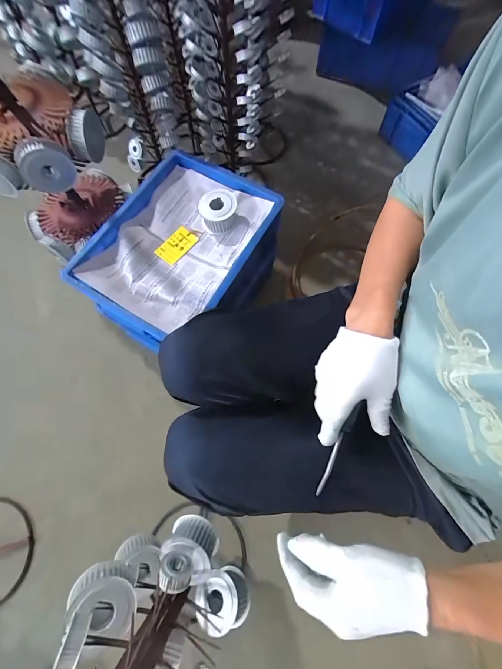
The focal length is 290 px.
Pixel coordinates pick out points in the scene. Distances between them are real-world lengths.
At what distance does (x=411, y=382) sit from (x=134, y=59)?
0.821m

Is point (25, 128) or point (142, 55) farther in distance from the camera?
point (142, 55)

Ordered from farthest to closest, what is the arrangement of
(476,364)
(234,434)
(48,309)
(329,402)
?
1. (48,309)
2. (234,434)
3. (329,402)
4. (476,364)

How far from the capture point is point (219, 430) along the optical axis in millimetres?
401

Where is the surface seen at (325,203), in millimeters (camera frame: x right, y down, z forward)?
(263, -463, 1021)

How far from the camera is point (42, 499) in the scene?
0.665 m

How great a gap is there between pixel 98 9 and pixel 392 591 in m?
1.004

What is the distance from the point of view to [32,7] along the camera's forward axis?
2.468ft

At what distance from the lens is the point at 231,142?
2.853 ft

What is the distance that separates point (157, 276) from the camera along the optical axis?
23.97 inches

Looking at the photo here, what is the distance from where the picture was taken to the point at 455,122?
24.4cm

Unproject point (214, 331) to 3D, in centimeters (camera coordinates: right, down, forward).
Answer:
(-5.0, -0.4, 39.9)

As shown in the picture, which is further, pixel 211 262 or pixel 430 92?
pixel 430 92

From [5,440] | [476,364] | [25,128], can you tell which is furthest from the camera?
[5,440]

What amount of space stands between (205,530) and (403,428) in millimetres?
367

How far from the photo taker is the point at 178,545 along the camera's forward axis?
0.456 meters

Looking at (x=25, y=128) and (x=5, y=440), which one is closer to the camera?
(x=25, y=128)

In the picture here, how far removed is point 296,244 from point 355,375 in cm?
64.1

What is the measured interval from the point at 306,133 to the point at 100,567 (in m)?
1.321

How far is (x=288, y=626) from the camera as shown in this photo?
23.86 inches

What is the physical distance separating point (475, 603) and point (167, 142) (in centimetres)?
107.4

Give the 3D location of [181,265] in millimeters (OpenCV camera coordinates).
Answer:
(-150, -150, 627)

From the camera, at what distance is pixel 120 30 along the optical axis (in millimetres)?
604
